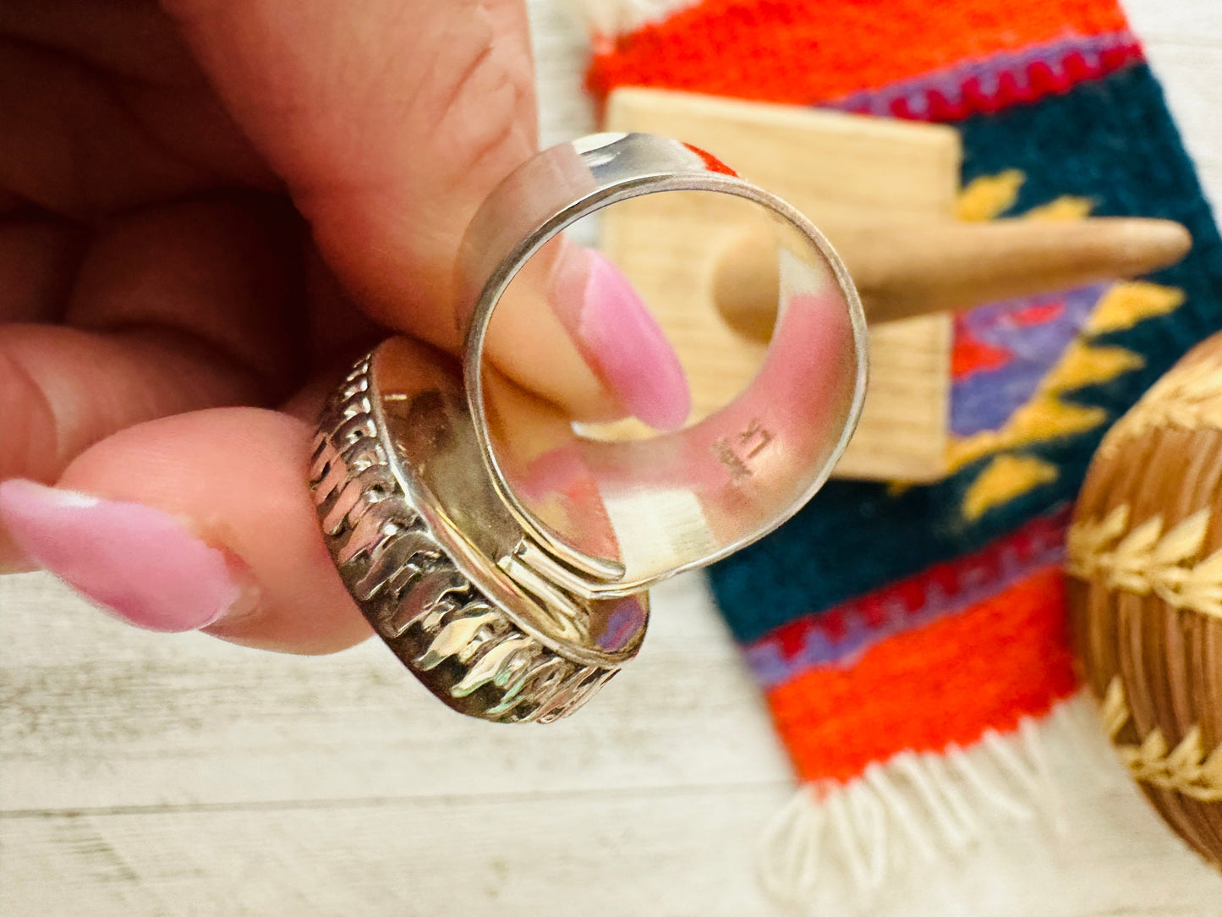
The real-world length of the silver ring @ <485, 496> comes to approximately 2.8 cm.
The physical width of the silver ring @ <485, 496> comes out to 1.7 cm.
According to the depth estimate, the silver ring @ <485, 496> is 6.1 cm from the camera.
